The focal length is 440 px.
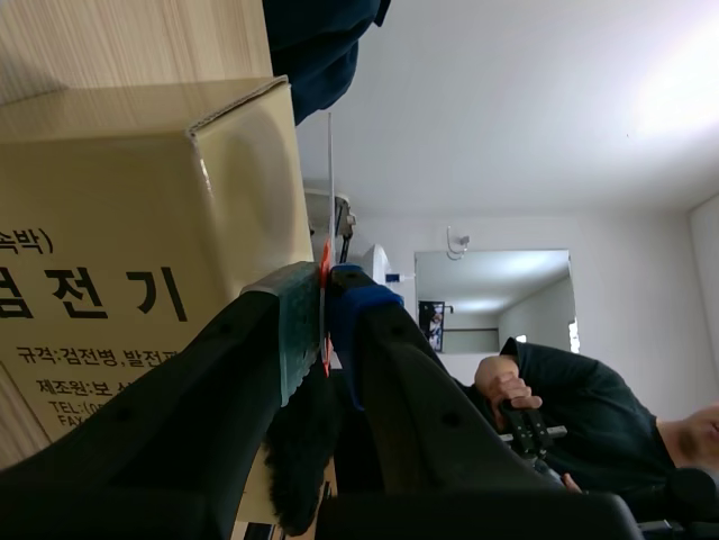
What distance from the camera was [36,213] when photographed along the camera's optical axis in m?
0.129

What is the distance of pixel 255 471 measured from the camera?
0.176 m

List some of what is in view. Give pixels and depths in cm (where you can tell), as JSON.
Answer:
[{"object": "person", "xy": [583, 410], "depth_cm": 88.1}, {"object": "paddle", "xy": [329, 169]}]

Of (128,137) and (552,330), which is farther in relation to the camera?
(552,330)

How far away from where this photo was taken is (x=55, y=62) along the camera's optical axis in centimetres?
19.6

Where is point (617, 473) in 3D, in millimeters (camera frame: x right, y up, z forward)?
(477, -390, 825)

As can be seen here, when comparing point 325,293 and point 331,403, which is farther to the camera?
point 331,403

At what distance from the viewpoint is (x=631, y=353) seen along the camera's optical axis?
237.6cm

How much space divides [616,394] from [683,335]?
1880 millimetres

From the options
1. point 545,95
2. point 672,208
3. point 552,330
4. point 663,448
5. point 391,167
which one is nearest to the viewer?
point 663,448

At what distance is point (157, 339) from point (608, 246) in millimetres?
2767

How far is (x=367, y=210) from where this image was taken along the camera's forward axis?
2.602 m

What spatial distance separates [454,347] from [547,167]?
4.844 ft

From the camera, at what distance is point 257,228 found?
160mm

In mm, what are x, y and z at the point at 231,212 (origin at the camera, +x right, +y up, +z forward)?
(-42, 17, 137)

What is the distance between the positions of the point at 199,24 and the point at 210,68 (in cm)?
3.2

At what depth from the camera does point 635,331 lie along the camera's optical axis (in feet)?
7.856

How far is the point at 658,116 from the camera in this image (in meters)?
1.621
